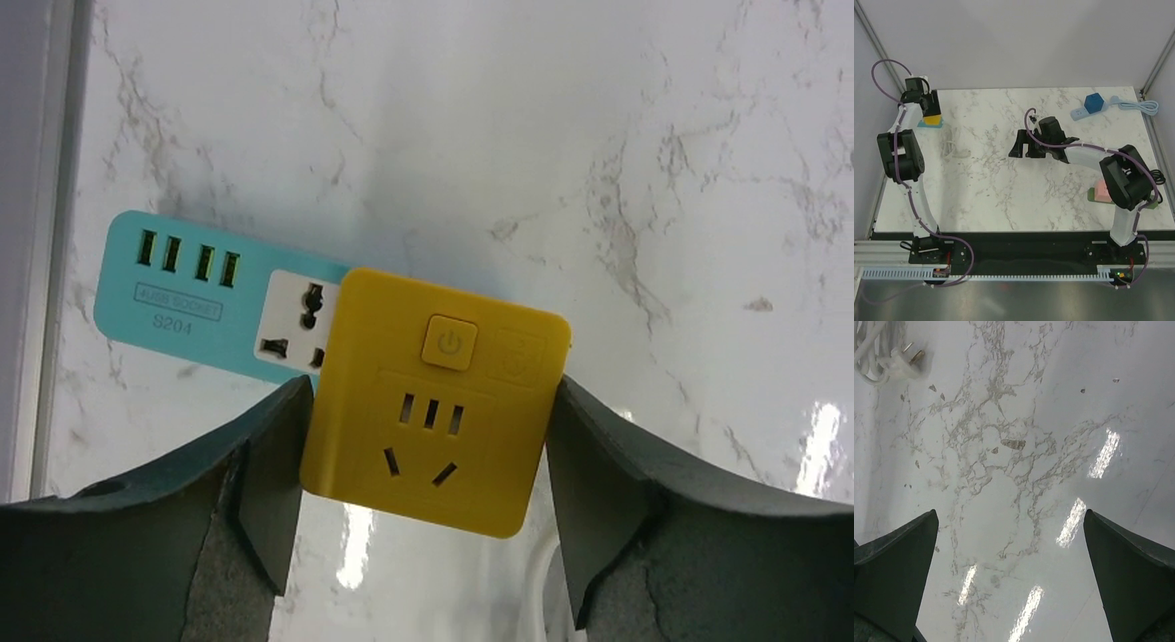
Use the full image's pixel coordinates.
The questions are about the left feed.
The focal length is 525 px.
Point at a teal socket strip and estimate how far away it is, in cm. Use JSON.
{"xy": [174, 286], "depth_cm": 18.2}
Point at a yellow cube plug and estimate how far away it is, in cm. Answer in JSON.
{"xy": [447, 442], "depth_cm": 12.9}
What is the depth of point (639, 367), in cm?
21.9
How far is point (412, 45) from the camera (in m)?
0.208
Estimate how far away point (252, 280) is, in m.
0.181
